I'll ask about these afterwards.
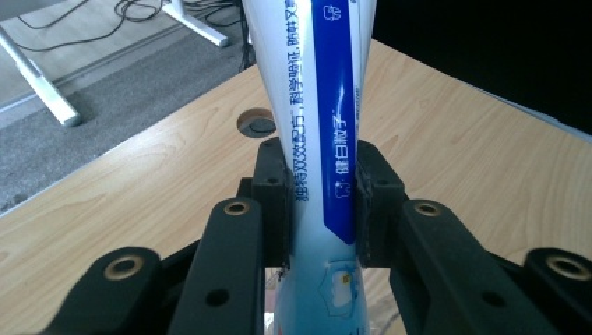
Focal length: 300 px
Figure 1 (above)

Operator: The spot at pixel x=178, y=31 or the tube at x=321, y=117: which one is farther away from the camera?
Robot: The spot at pixel x=178, y=31.
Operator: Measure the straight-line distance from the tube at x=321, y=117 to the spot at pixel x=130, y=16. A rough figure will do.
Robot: Around 76 in.
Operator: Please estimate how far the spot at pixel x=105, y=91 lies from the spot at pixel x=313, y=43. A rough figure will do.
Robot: Around 58 in.
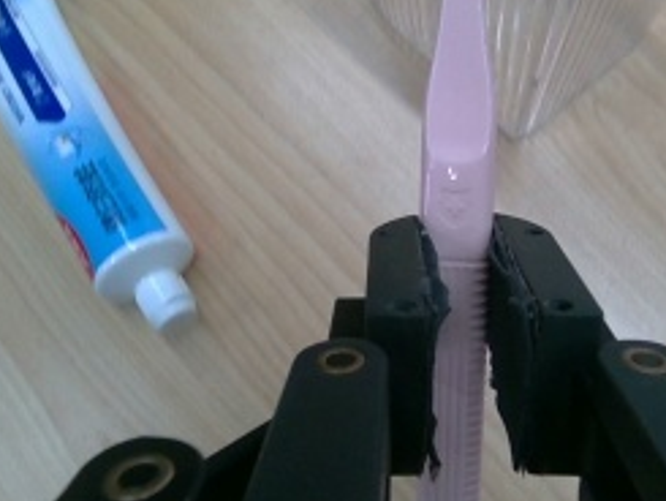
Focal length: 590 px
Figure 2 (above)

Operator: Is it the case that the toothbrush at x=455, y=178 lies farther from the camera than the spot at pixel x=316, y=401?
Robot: Yes.
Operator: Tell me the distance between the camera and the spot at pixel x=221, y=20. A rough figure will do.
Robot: Around 11 in.
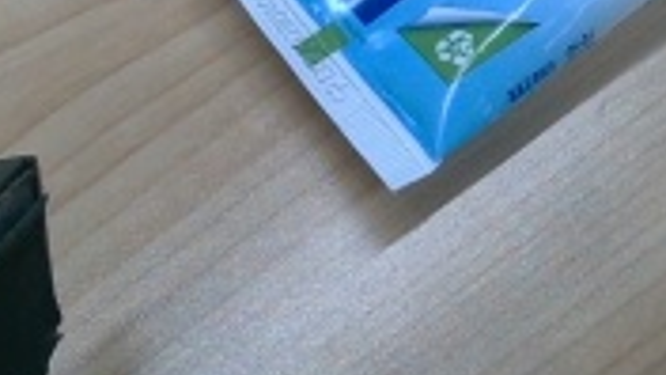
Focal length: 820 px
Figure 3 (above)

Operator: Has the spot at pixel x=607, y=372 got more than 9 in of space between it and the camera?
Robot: No.
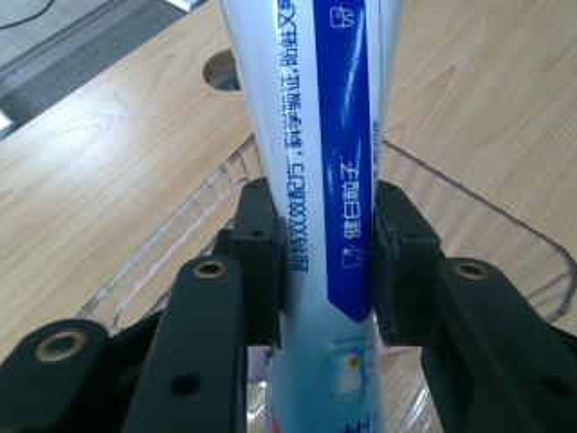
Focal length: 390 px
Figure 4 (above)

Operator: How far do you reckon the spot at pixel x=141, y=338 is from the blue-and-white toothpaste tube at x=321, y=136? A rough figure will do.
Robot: Around 2 in.
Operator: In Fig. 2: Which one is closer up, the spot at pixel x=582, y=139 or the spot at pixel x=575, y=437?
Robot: The spot at pixel x=575, y=437.
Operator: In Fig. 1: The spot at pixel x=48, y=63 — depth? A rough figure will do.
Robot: Around 53 in.
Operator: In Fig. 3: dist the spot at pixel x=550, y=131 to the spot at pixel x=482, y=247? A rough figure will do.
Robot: Around 1 in.
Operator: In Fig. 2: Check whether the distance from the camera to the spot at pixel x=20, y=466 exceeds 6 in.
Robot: Yes.
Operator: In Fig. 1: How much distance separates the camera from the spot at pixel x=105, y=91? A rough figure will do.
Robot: Around 50 in.
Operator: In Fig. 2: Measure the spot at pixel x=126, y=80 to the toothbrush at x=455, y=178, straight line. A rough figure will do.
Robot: Around 9 in.
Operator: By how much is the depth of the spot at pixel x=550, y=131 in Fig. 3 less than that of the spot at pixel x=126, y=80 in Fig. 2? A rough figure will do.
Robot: 6 in.
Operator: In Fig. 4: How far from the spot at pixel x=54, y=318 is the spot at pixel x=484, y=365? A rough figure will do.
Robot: Around 9 in.
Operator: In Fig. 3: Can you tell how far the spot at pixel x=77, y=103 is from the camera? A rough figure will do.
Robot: Around 5 in.
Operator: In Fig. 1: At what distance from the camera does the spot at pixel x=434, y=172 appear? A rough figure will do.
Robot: Around 13 in.
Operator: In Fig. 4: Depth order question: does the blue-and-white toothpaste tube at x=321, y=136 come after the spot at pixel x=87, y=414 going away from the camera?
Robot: Yes.
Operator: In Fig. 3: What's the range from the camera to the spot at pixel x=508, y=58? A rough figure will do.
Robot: Around 5 in.
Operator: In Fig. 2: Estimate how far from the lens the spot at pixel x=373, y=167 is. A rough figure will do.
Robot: Around 10 in.
